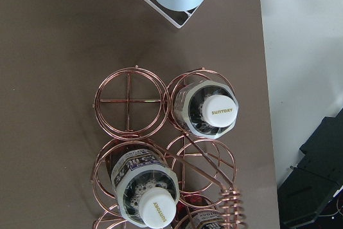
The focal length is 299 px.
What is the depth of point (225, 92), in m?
0.313
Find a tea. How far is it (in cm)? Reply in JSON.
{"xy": [211, 108], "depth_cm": 27.6}
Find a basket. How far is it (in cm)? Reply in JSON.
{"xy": [129, 97], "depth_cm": 46.2}
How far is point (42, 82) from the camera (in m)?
0.427
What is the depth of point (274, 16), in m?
0.661
